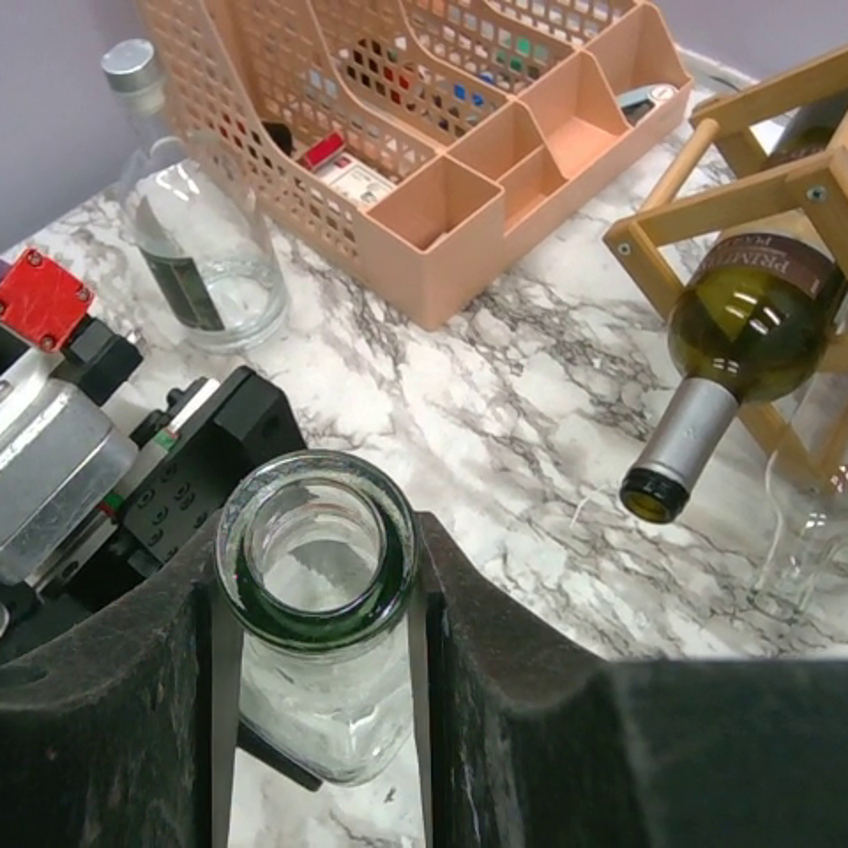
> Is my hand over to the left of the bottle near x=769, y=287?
Yes
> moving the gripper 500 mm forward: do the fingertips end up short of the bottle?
No
